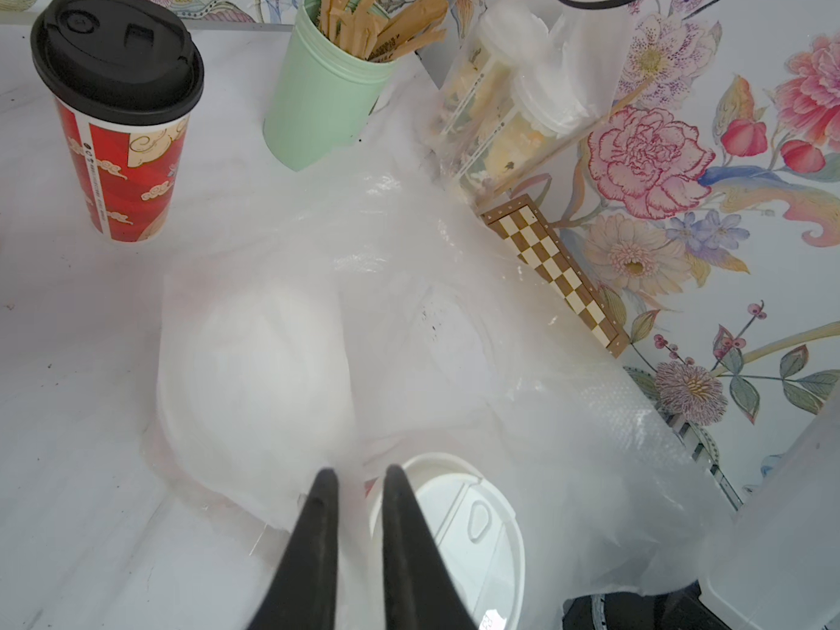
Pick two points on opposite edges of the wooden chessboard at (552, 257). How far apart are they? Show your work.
Real size ~ 24.1 cm
Endpoints: (503, 205), (627, 335)
Size in pixels = sqrt((627 - 503)**2 + (335 - 205)**2) = 180 px
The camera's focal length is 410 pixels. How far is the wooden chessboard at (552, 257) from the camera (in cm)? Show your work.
Depth = focal length * real size / size in pixels = 410 * 24.1 / 180 = 54.9 cm
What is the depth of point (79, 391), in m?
0.301
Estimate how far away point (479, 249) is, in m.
0.550
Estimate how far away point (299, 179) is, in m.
0.478
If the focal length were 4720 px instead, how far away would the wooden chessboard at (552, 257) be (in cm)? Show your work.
Depth = focal length * real size / size in pixels = 4720 * 24.1 / 180 = 632.0 cm
